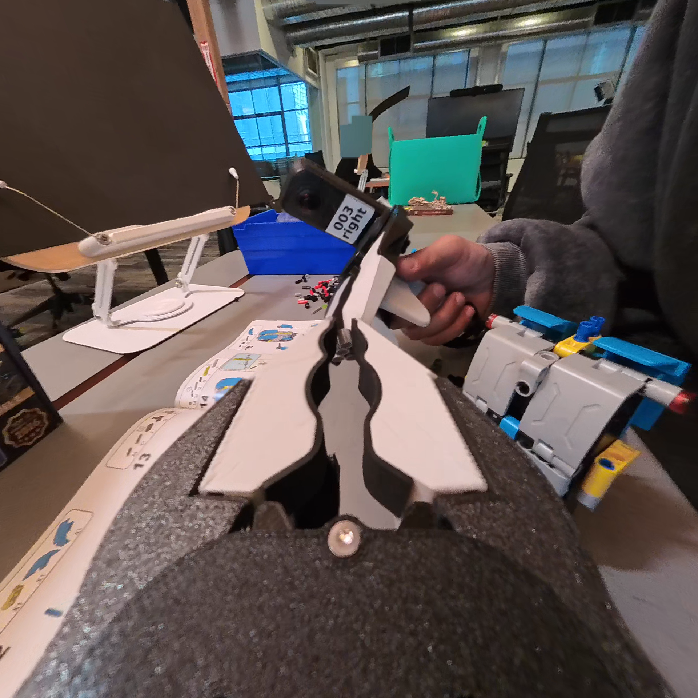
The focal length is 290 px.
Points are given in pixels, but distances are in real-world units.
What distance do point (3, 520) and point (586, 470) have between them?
33.9 cm

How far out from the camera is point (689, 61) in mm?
191

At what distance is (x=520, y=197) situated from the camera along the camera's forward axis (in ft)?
4.29

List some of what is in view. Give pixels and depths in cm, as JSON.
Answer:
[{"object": "kit box", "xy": [18, 408], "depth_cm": 23.4}, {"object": "blue bin", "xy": [287, 242], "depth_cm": 56.0}, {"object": "instruction sheet", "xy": [234, 362], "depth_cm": 31.2}, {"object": "white stand", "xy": [159, 313], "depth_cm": 44.4}]

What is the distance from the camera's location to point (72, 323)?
79.16 inches

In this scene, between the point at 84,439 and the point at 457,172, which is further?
the point at 457,172

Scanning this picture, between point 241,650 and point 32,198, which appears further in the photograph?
point 32,198

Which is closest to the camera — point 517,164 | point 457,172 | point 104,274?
point 104,274

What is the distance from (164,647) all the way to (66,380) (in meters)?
0.41

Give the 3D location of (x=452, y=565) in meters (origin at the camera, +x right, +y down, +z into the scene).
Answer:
(0.017, 0.036, 0.048)

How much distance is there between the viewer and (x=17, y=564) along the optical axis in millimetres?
163

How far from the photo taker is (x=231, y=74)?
4960 millimetres

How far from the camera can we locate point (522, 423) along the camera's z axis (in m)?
0.13

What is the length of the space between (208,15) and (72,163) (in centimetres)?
461.1

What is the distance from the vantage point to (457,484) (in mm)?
64

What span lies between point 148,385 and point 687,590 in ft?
1.38

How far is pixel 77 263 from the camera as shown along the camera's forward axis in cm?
29.2

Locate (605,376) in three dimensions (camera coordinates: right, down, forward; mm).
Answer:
(94, 10, 108)
